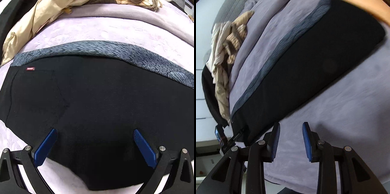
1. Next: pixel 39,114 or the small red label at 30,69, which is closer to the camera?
pixel 39,114
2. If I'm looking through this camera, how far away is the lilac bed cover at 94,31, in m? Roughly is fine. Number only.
0.17
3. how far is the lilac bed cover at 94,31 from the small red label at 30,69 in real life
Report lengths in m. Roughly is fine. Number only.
0.15
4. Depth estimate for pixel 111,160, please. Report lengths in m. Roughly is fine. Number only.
0.09
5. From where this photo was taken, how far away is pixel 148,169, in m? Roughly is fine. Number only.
0.07
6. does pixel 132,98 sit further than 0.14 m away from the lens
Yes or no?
No.
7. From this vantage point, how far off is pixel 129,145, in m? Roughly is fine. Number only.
0.09
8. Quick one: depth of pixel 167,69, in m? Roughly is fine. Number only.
0.11
